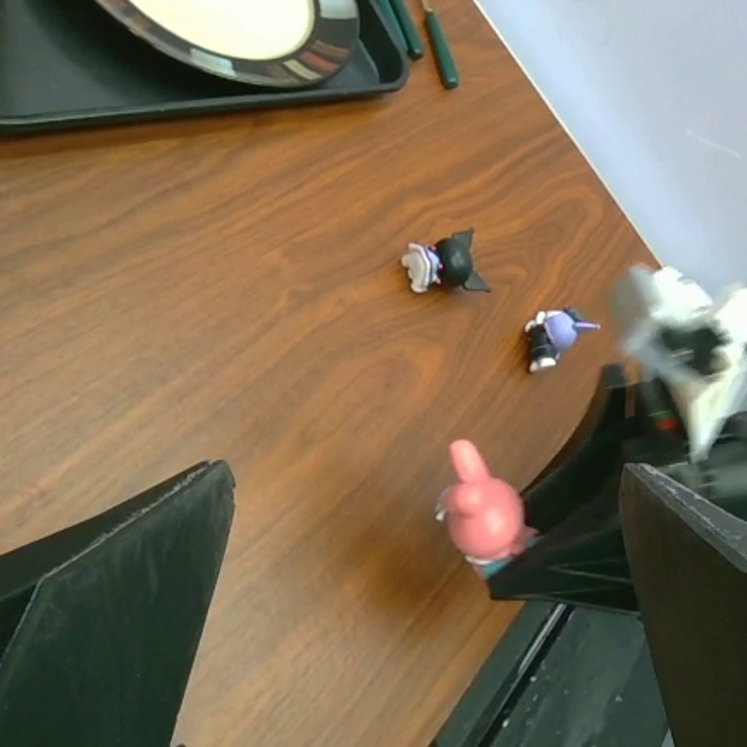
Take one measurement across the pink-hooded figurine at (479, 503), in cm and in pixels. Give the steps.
Physical span ≈ 3.8 cm
Edges: (448, 533), (504, 482)
Apparent span = sqrt((504 - 448)^2 + (533 - 482)^2) = 76 px
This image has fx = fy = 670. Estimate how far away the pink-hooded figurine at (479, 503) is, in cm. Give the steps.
Depth = focal length * physical span / apparent span = 670 * 3.8 / 76 = 33.5 cm
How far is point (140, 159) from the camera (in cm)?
39.5
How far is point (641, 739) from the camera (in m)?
0.453
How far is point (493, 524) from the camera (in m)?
0.329
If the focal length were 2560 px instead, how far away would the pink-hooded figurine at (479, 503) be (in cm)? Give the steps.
Depth = focal length * physical span / apparent span = 2560 * 3.8 / 76 = 128.0 cm
